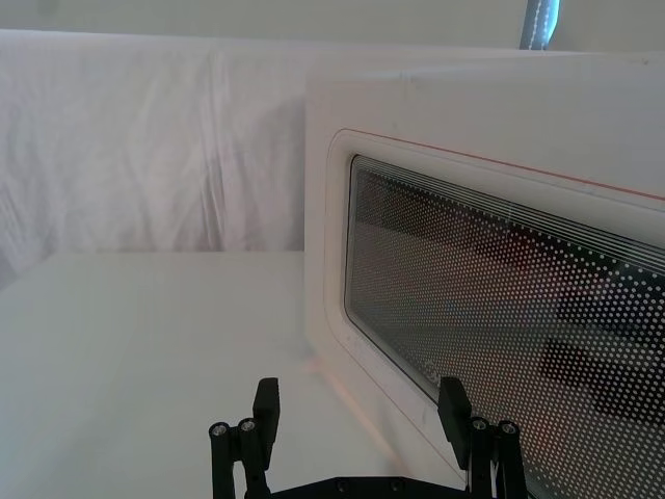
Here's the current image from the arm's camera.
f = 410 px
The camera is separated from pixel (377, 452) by 297 millimeters.
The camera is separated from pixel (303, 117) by 634 millimeters.
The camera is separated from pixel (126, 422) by 320 millimeters.
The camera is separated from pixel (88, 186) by 635 millimeters.
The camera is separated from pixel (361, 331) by 311 millimeters.
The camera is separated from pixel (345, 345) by 331 millimeters.
